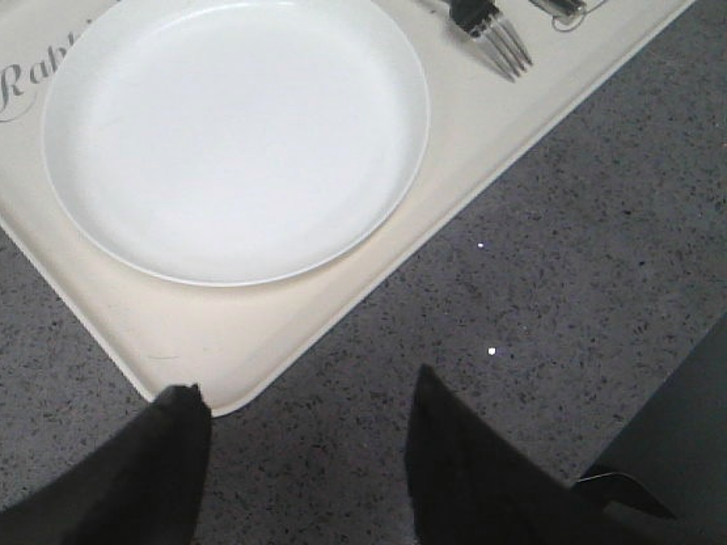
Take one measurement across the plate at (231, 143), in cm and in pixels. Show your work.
Physical size ≈ 18.0 cm
Opposite edges: (42, 142), (426, 142)
Size in pixels = 426 - 42 = 384 px
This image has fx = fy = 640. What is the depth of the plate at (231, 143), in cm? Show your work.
Depth = focal length * physical size / size in pixels = 640 * 18.0 / 384 = 30.0 cm
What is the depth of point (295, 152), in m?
0.32
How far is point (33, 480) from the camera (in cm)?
26.6
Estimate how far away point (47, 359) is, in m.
0.28
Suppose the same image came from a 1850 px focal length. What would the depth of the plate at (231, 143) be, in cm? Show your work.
Depth = focal length * physical size / size in pixels = 1850 * 18.0 / 384 = 86.7 cm
